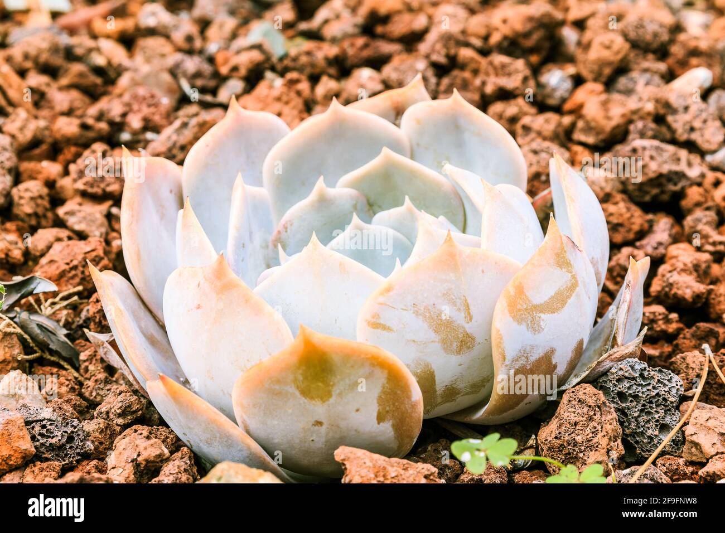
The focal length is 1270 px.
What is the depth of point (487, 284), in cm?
25.9
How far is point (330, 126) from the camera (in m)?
0.316
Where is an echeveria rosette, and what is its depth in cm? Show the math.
Pixel: (343, 308)
Opposite edges: (104, 299), (648, 264)
Apparent size = sqrt((648 - 104)^2 + (299 - 264)^2) = 545 px
True size ≈ 11.7 cm
Depth = focal length * true size / apparent size = 1270 * 11.7 / 545 = 27.3 cm
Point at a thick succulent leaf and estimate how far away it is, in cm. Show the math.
Pixel: (539, 329)
Opposite edges: (499, 422), (573, 243)
Apparent size = sqrt((573 - 499)^2 + (422 - 243)^2) = 194 px
True size ≈ 4.0 cm
Depth = focal length * true size / apparent size = 1270 * 4.0 / 194 = 26.2 cm
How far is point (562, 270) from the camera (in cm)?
26.1
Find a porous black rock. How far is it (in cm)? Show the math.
Pixel: (644, 406)
Opposite edges: (626, 359), (666, 452)
Apparent size = sqrt((666 - 626)^2 + (452 - 359)^2) = 101 px
True size ≈ 2.3 cm
Depth = focal length * true size / apparent size = 1270 * 2.3 / 101 = 28.9 cm
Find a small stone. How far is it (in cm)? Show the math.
Pixel: (381, 468)
Opposite edges: (335, 459), (444, 482)
Apparent size = sqrt((444 - 335)^2 + (482 - 459)^2) = 111 px
True size ≈ 2.2 cm
Depth = focal length * true size / apparent size = 1270 * 2.2 / 111 = 25.2 cm
